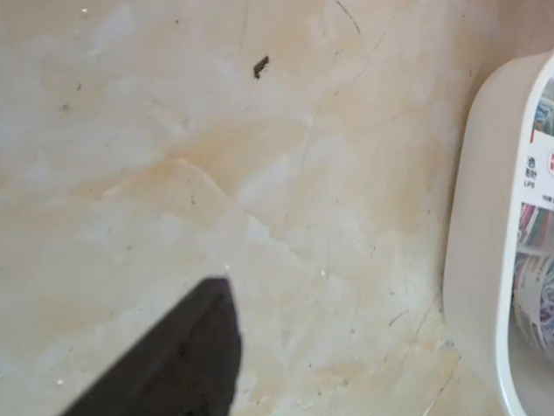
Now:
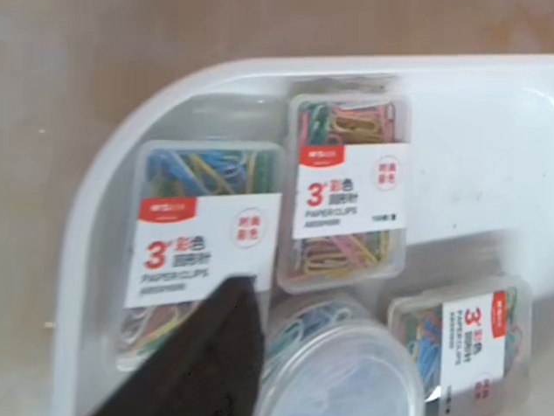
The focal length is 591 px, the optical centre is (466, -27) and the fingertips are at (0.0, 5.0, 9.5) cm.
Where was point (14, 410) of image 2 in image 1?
[390, 260]
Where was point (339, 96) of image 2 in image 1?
out of view
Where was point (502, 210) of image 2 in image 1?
out of view
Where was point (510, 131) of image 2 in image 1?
out of view
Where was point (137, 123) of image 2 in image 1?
out of view
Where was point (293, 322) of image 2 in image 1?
out of view
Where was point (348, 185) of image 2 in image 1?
out of view
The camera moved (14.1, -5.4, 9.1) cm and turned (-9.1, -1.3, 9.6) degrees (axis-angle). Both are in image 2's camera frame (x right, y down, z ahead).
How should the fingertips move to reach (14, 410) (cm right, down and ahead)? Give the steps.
Match in image 1: (390, 260)
Lens distortion: small
With the camera's turn undone = (390, 260) rotated by (9.1, 1.3, -9.6) degrees = (446, 158)
Shift in x = 446 - 14 = 432 px
Pixels from centre = 446 - 466 = -20 px
Depth = (focal length * move right - pixels from centre * move ahead) / shift = (591 * 14.1 - (-20) * 9.1) / 432 = (8333.1 - (-182)) / 432 = 8515.1 / 432 = 19.7 cm
Right of the camera ≈ -15.1 cm
Down from the camera ≈ 13.7 cm
Offset = (right, down, depth) - fingertips = (-15.1, 13.7, 19.7) - (0.0, 5.0, 9.5) = (-15.1, 8.7, 10.2) cm
Is that point where the fingertips would close? no
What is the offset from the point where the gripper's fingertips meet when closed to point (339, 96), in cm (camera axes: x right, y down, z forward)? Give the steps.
Match in image 1: out of view, so can't triangulate
Depth by eye ≈ 23.9 cm
Right of the camera ≈ -5.1 cm
Down from the camera ≈ 4.7 cm
Offset = (right, down, depth) - fingertips = (-5.1, 4.7, 23.9) - (0.0, 5.0, 9.5) = (-5.1, -0.3, 14.4) cm
Is that point where the fingertips would close? no
